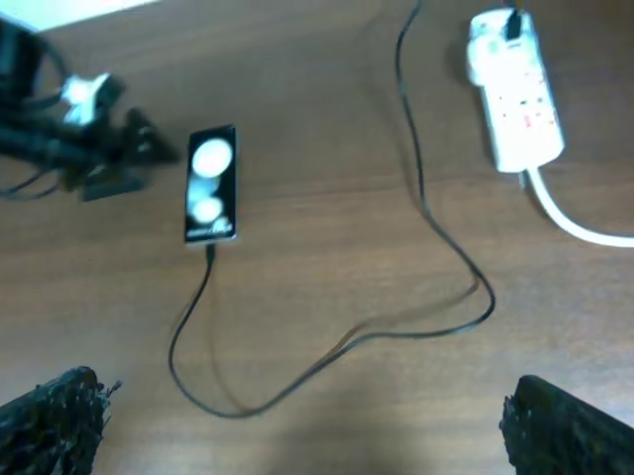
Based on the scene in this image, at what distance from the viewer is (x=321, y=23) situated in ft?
2.04

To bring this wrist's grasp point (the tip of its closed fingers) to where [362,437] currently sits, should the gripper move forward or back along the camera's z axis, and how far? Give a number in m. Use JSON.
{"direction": "forward", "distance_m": 0.331}

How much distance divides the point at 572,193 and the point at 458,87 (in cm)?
18.5

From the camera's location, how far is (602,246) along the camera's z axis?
17.18 inches

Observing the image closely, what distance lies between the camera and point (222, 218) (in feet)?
1.78

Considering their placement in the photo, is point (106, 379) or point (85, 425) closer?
point (85, 425)

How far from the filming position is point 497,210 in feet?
1.55

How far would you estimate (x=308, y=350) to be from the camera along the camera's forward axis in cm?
46.6

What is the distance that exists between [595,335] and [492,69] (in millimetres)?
299

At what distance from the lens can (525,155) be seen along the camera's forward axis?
0.47 metres

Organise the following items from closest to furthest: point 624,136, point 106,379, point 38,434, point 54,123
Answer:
point 38,434, point 54,123, point 624,136, point 106,379

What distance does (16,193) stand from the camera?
25.26 inches

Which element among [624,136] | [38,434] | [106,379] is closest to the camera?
[38,434]

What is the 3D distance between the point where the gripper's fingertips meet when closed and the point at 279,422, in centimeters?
38.9

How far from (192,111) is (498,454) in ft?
1.85

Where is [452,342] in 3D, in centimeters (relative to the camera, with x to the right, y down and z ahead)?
(13.7, 10.7, 43.8)

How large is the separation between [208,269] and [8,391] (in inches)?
11.75

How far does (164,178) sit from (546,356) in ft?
1.66

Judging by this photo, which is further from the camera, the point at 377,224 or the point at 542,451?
the point at 377,224

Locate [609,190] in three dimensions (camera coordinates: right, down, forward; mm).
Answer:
(308, -49, 453)

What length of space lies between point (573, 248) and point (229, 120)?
452mm

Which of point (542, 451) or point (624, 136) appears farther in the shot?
point (624, 136)

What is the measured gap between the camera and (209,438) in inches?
17.97

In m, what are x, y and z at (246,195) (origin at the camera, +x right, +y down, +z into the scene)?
(-0.091, -0.053, 0.549)

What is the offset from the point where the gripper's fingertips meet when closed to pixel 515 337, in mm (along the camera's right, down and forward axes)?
(199, 64, 331)

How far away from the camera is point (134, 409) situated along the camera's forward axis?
19.08 inches

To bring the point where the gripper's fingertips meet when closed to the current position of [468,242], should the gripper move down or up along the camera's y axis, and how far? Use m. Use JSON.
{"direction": "up", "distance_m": 0.030}
